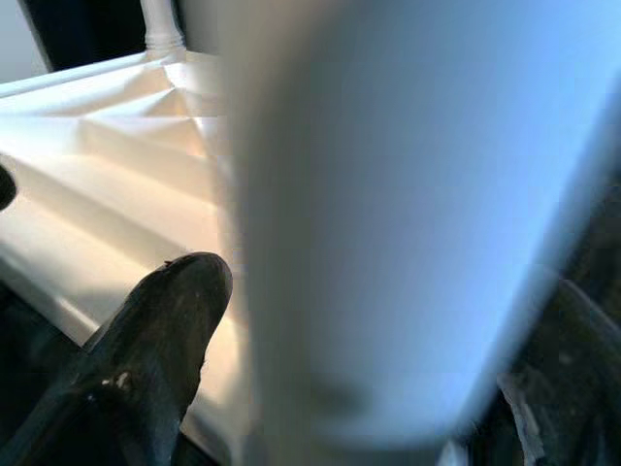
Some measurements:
Input: Does pixel (105,338) sit beyond the 80 mm mark from the camera?
Options: Yes | No
Output: No
Input: Which has more distance from the camera: pixel (56,247) or pixel (183,309)?
Options: pixel (56,247) | pixel (183,309)
Output: pixel (56,247)
Input: What's the depth to pixel (72,367)?
Options: 102 mm | 61 mm | 36 mm | 172 mm
Output: 61 mm
Input: Give me the depth of pixel (598,376).
Options: 21 mm | 60 mm | 36 mm
Output: 60 mm
Input: Depth of pixel (141,313) from the viewer?
Options: 95 mm | 135 mm | 67 mm | 47 mm
Output: 67 mm
Input: depth from camera for pixel (128,396)
Options: 59 mm | 122 mm
Output: 59 mm
